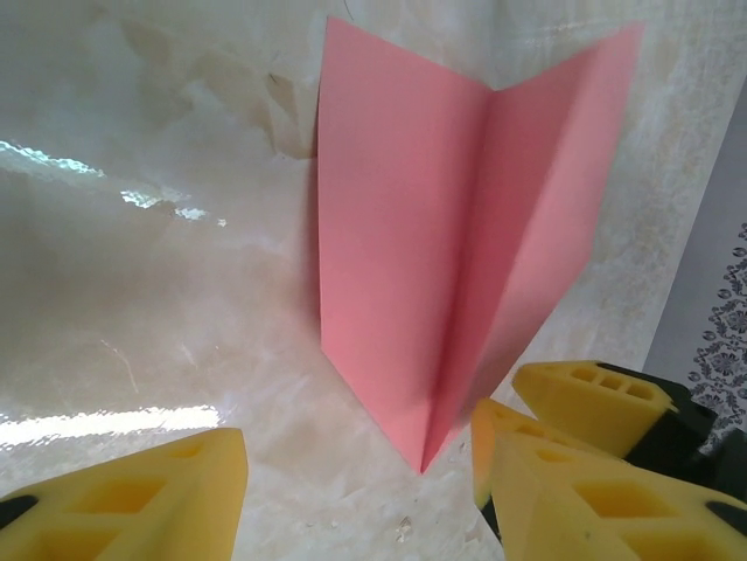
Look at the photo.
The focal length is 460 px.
Prompt: Align with the paper near (409, 269): left or right?
Response: Right.

